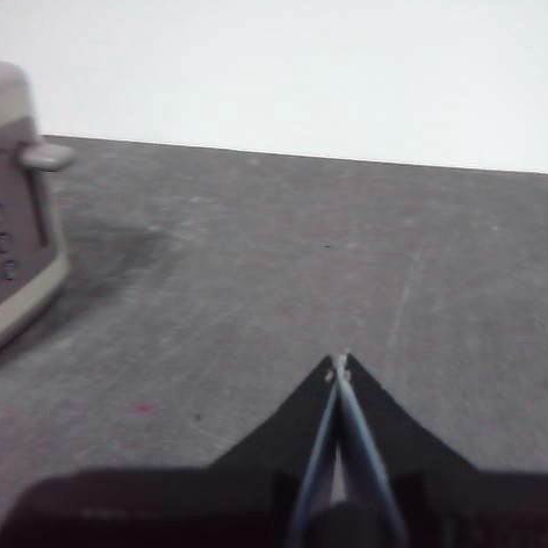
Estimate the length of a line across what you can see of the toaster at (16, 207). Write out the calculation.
Physical size ≈ 18.3 cm
Endpoints: (16, 67), (16, 334)
Size in the image = 334 − 67 = 267 px
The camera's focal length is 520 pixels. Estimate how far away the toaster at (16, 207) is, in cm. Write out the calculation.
Distance = focal length × physical size / size in the image = 520 × 18.3 / 267 = 35.6 cm
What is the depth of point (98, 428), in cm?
31.8
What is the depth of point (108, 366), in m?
0.366
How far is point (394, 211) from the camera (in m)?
0.625
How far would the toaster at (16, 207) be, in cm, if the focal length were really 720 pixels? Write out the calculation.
Distance = focal length × physical size / size in the image = 720 × 18.3 / 267 = 49.3 cm
